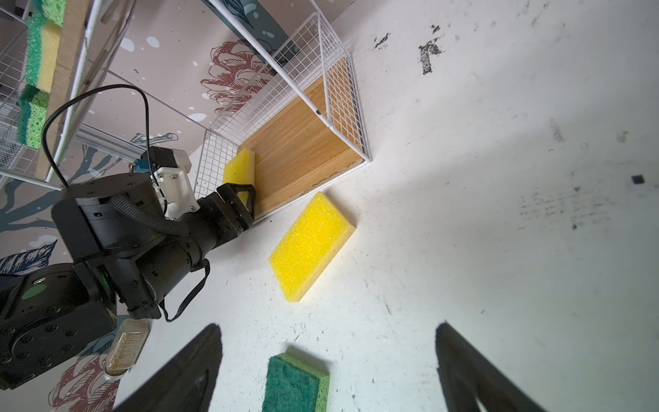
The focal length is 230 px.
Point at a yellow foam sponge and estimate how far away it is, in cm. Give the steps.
Location: (312, 242)
Endpoints: (279, 284), (337, 209)
Apparent size = √((337 − 279)² + (284 − 209)²) = 95 px
Actual size ≈ 11.4 cm
Depth = focal length × actual size / apparent size = 230 × 11.4 / 95 = 27.6 cm
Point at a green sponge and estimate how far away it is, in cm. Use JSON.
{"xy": [296, 384], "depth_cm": 23.0}
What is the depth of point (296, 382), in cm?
23.1
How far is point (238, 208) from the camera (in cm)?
32.6
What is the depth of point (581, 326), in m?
0.142
